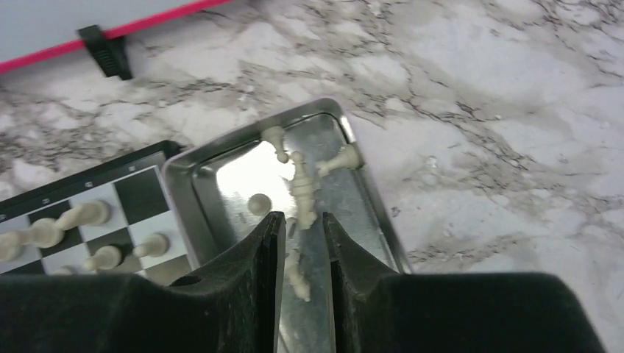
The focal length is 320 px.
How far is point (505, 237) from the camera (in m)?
0.233
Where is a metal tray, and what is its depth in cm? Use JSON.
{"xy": [230, 169], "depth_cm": 23.2}
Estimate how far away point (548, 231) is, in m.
0.233
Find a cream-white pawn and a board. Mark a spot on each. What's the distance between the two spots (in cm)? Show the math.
Cream-white pawn: pixel (347, 159), depth ≈ 21.5 cm
Board: pixel (122, 183), depth ≈ 21.7 cm
Offset in the image plane ≈ 15.5 cm
Depth offset = 21.7 - 21.5 = 0.2 cm
Distance = sqrt(offset in the image plane^2 + depth offset^2) = sqrt(15.5^2 + 0.2^2) = 15.5 cm
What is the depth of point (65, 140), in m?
0.235
